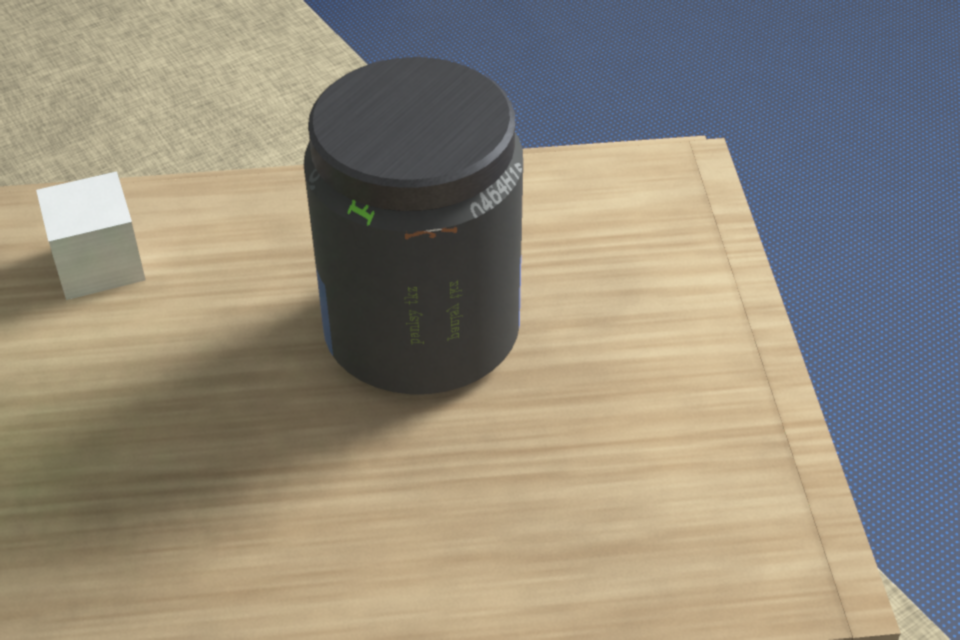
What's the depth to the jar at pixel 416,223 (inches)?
Roughly 20.3 inches

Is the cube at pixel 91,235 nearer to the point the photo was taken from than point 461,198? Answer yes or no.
No

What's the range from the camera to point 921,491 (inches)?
Roughly 77.0 inches

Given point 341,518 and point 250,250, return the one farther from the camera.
Point 250,250

